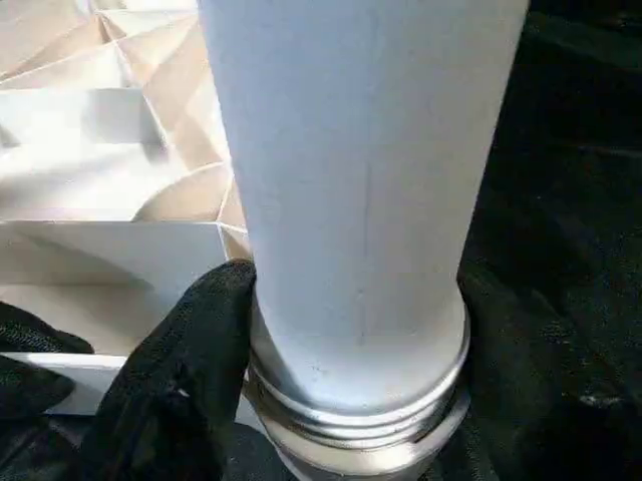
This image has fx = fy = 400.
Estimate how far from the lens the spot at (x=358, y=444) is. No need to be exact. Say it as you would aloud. eight centimetres
